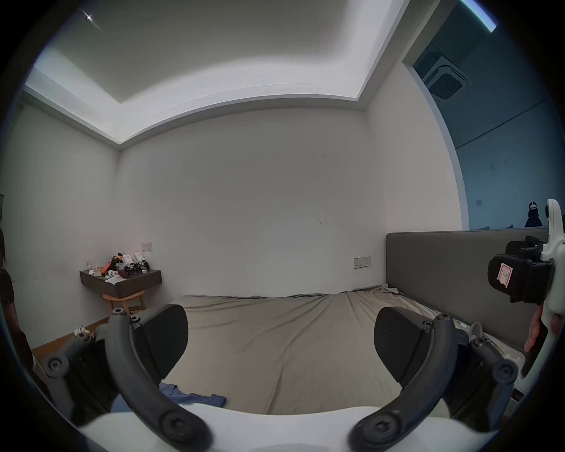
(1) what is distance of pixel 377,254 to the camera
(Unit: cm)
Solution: about 140.7 centimeters
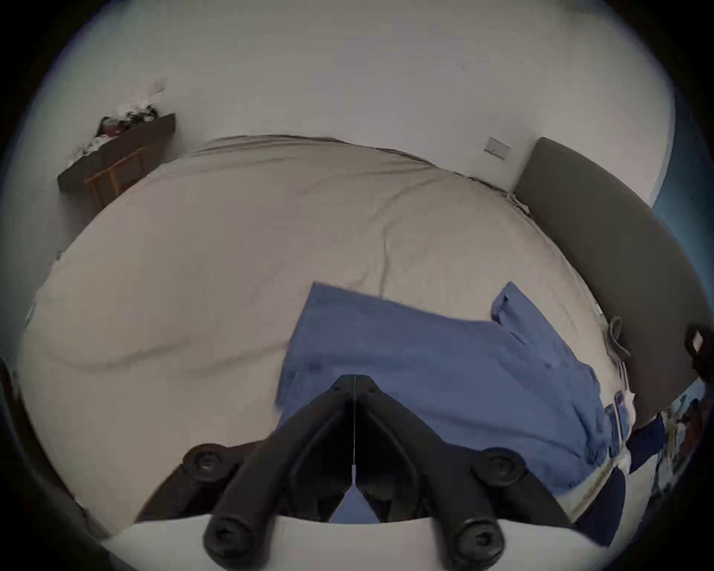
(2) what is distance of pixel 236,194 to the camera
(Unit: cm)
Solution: about 42.6 centimeters
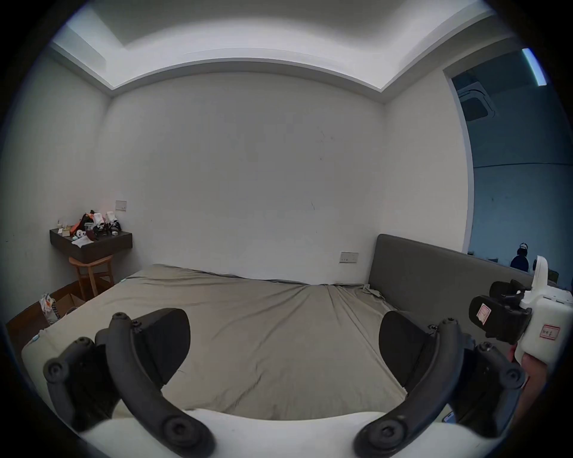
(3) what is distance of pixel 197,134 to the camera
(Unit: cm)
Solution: about 114.7 centimeters
